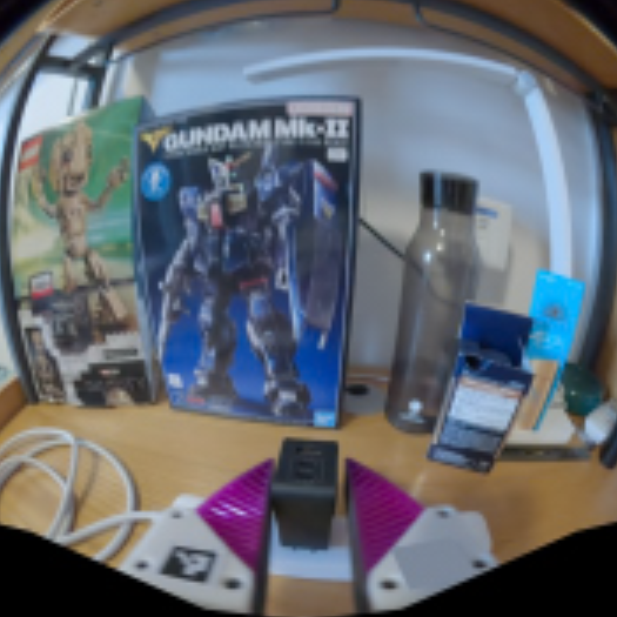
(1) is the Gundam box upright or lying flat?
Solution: Standing upright
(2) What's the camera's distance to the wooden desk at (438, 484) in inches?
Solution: 8.6 inches
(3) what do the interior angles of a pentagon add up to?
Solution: They add up to 540 degrees.
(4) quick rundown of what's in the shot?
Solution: A gripper with magenta fingers is around a black block on a wooden desk, with two model kit boxes, a tall bottle, small packages and a white cable around it.
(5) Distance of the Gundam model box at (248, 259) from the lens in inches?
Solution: 9.5 inches
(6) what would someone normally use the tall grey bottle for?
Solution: It's for holding water or another drink.
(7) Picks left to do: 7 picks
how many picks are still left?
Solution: 7 picks
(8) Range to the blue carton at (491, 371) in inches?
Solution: 8.0 inches
